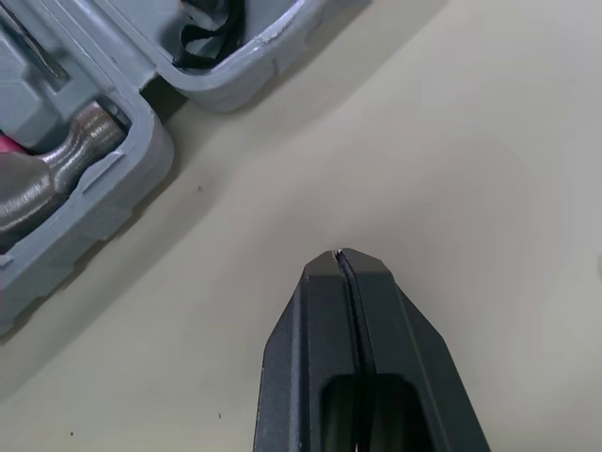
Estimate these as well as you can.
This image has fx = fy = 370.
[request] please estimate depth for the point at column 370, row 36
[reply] Roughly 122 mm.
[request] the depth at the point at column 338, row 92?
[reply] Roughly 118 mm.
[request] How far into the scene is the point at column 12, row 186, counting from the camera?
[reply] Roughly 107 mm.
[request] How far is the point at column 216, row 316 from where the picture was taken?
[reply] Roughly 107 mm.
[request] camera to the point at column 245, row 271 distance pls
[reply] Roughly 108 mm.
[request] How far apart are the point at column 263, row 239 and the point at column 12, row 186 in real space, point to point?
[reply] Roughly 75 mm.
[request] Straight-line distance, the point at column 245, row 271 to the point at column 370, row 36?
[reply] Roughly 86 mm.
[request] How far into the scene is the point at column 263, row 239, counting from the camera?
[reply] Roughly 110 mm.
